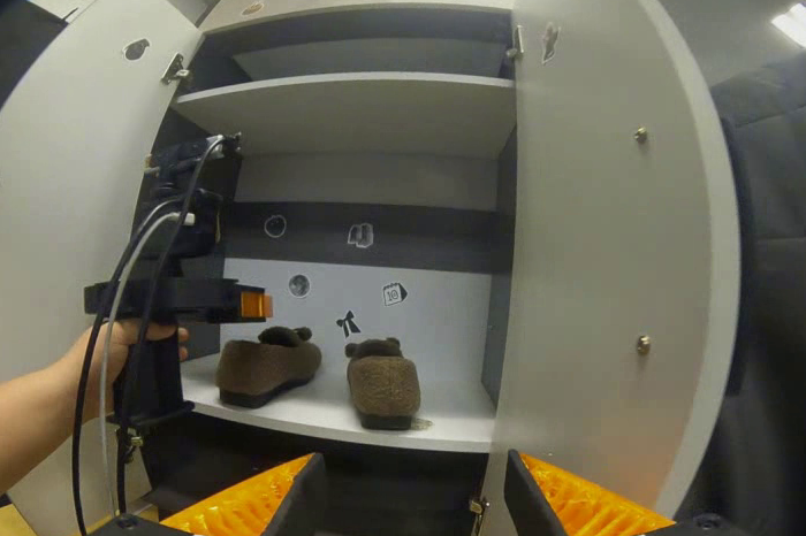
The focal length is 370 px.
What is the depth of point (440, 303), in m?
0.627
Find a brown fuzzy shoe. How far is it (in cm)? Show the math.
Position in the image: (378, 370)
Edges: (350, 389), (417, 381)
Size in the image = √((417 - 350)² + (389 - 381)²) = 67 px
Physical size ≈ 7.4 cm
Depth = focal length · physical size / size in the image = 370 · 7.4 / 67 = 40.9 cm
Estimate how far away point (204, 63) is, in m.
0.384
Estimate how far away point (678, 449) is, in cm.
8.8
